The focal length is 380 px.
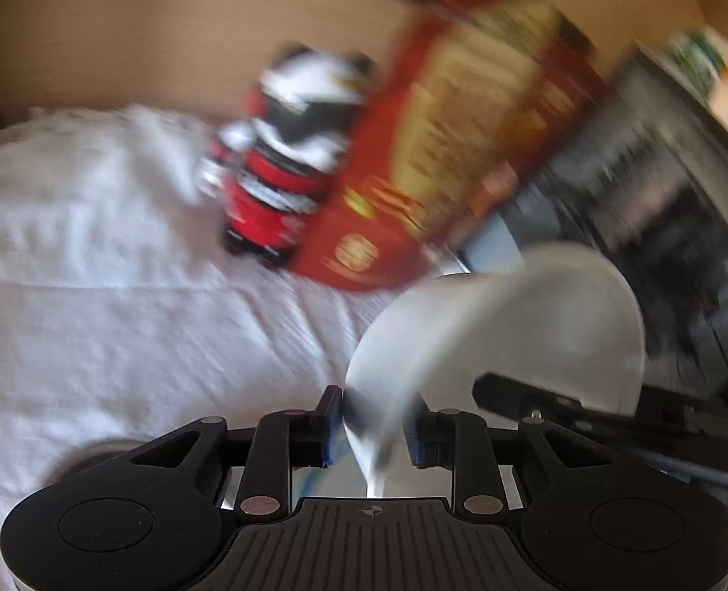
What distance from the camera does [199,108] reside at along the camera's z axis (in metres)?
0.34

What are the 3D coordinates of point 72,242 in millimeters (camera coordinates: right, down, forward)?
(-290, -55, 293)

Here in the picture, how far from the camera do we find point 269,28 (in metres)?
0.28

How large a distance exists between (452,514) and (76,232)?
15.67 inches

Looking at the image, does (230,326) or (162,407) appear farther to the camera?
(230,326)

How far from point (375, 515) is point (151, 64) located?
0.40 metres

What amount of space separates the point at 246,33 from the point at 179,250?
0.751 ft

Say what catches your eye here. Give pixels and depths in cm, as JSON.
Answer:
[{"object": "red snack box", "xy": [441, 163], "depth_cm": 29.0}, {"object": "white bowl", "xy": [512, 325], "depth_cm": 18.2}, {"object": "white cloth", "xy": [117, 325], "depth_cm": 30.4}]

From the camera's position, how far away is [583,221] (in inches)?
16.51

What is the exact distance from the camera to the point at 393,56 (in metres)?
0.21

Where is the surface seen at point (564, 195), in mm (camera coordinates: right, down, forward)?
(270, -137, 451)

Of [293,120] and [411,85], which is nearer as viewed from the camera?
[411,85]

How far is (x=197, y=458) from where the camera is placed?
7.1cm

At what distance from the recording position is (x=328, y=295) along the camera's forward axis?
1.422ft

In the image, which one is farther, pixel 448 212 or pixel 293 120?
pixel 448 212

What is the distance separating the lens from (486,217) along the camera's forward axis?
44.3 cm

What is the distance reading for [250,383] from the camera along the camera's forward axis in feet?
1.12

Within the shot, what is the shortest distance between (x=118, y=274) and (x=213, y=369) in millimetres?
137
